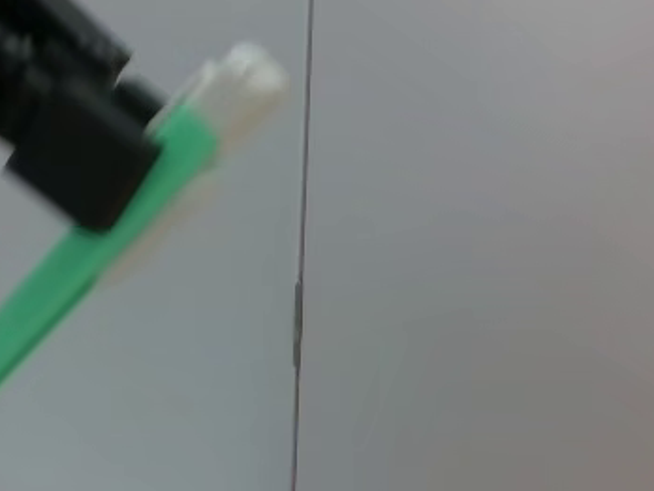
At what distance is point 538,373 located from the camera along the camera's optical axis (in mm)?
542

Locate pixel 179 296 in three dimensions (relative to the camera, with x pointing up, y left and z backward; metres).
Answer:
(-0.032, 0.094, -0.724)

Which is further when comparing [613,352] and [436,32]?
[436,32]

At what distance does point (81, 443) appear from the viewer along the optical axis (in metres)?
0.796

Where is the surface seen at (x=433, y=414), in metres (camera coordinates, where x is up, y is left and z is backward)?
(-0.087, -0.054, -0.583)

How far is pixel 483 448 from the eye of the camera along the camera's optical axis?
56.2cm

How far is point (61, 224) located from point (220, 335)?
190 mm

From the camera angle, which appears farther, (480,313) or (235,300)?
(235,300)

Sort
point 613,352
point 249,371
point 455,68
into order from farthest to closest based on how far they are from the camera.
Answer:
point 249,371
point 455,68
point 613,352

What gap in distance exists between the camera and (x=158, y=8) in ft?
2.438

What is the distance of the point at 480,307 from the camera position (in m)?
0.566

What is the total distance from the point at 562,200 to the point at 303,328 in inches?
7.02

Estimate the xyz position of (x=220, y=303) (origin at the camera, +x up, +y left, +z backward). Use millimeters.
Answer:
(-36, 65, -697)

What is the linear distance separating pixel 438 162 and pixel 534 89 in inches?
2.47

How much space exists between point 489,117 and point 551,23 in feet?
0.169

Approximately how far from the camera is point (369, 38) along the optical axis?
619mm

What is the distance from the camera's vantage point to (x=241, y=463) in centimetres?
68.2

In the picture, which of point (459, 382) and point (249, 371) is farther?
point (249, 371)

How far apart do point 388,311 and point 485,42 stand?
0.474 feet

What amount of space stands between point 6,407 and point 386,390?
386 millimetres

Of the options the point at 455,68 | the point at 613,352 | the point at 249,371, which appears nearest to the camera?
the point at 613,352

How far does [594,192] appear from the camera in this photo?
52.6 centimetres

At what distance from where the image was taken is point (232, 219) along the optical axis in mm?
691
